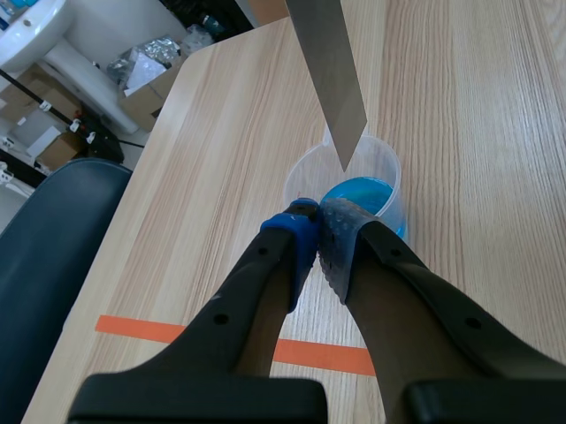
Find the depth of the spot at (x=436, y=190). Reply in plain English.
I'd estimate 31.9 centimetres.
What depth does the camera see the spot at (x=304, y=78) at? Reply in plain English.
That's 49.0 centimetres.
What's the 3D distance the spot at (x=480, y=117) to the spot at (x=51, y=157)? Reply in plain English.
About 220.3 centimetres apart.
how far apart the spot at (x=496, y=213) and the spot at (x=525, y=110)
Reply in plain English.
Close to 11.2 centimetres.
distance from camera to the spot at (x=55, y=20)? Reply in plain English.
Around 169.5 centimetres.
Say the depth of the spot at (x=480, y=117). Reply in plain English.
About 33.6 centimetres from the camera.
